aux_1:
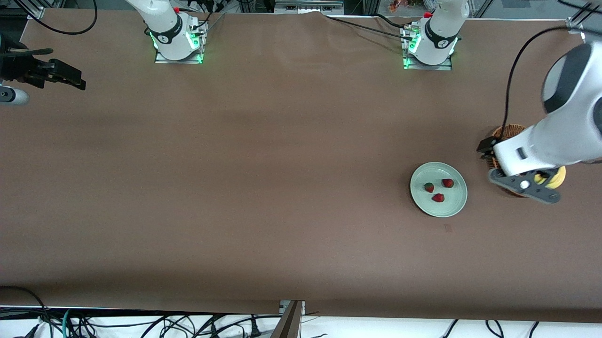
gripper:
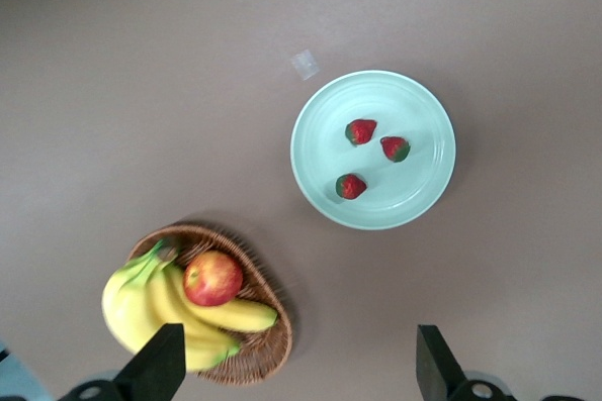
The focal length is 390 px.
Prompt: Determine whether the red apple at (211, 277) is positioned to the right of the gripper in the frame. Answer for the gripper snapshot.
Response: nope

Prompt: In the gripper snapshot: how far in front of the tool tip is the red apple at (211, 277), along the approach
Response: 0.33 m along the approach axis.

